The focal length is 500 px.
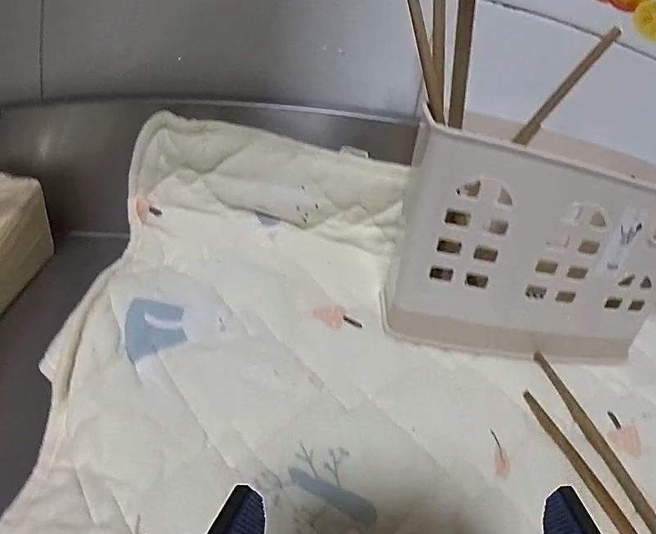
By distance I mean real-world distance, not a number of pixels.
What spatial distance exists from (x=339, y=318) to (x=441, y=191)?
11.3cm

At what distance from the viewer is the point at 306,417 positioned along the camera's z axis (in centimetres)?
25.8

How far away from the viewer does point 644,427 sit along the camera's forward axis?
27.0 centimetres

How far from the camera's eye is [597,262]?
0.916 ft

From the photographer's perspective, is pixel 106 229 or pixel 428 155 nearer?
pixel 428 155

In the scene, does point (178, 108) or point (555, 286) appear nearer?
point (555, 286)

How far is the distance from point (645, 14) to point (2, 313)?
55.1 centimetres

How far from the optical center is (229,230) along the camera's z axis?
0.382m

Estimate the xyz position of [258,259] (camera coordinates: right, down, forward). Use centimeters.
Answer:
(-5.1, -0.7, 36.7)

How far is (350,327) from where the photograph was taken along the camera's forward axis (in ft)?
1.072

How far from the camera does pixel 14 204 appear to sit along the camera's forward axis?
13.32 inches

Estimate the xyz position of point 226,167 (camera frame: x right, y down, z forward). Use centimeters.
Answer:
(-7.6, -7.5, 36.7)

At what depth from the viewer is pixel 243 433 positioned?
0.244m

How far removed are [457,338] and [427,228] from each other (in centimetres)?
8.2

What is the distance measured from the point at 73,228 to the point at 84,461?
10.52 inches

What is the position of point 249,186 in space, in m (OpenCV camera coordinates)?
(-0.059, -0.061, 0.372)

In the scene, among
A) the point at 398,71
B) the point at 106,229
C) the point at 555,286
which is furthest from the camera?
the point at 106,229

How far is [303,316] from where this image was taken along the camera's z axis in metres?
0.330

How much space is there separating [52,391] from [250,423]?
0.116m

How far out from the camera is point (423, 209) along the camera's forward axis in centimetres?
27.9

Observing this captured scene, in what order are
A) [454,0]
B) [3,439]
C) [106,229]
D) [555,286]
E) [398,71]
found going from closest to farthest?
[3,439] → [555,286] → [454,0] → [398,71] → [106,229]

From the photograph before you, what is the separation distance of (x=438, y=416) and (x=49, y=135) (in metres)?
0.383
